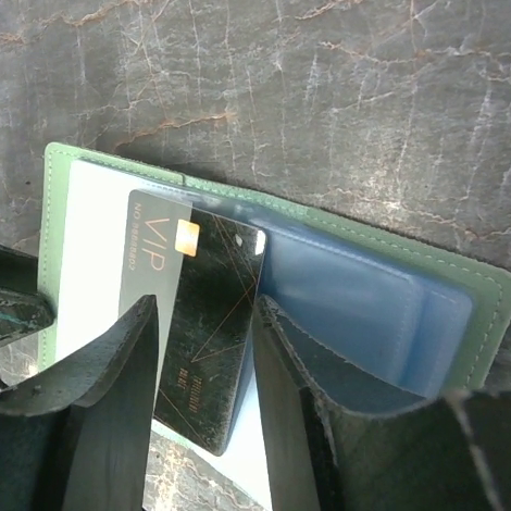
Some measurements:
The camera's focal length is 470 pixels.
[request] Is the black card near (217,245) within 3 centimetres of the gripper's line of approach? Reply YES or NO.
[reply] YES
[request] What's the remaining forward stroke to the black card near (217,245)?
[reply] around 14 millimetres
